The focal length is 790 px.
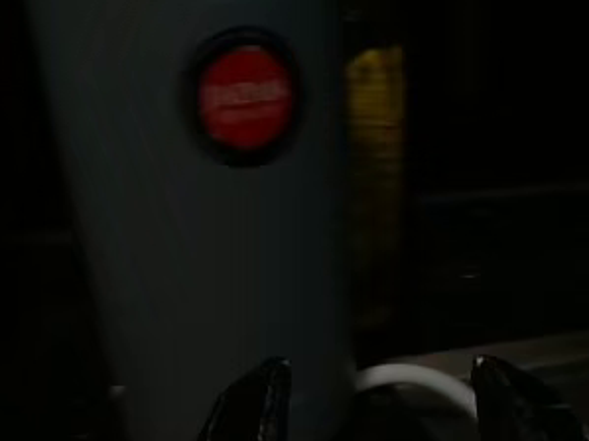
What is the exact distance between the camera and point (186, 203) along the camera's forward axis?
0.985ft

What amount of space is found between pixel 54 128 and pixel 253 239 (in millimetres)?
93

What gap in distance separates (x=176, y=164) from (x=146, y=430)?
0.417 feet

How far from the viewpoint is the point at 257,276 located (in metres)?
0.314

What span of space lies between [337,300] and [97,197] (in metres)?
0.110

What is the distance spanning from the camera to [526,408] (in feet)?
0.285

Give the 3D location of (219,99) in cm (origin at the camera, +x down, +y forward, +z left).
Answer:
(-4.2, 28.7, 2.7)

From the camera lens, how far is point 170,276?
313mm

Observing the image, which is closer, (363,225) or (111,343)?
(111,343)

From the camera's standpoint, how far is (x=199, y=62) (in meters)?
0.283

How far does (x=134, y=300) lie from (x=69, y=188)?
0.054m

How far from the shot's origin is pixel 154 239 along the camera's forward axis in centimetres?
30.8

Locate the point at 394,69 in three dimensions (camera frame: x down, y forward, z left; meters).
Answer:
(-0.087, 0.471, -0.058)

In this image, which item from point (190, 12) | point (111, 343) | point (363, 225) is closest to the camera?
point (190, 12)

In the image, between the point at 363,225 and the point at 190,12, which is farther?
the point at 363,225

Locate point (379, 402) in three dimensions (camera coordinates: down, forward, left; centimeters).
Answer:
(9.3, 39.6, -4.3)

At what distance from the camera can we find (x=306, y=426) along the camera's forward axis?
13.53 inches

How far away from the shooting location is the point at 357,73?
18.39 inches

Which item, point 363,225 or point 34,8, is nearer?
point 34,8

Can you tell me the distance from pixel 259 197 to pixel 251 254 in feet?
0.077

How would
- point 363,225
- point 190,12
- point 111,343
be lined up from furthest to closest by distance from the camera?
point 363,225 > point 111,343 > point 190,12

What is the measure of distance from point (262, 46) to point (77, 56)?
67mm

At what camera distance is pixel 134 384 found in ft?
1.125
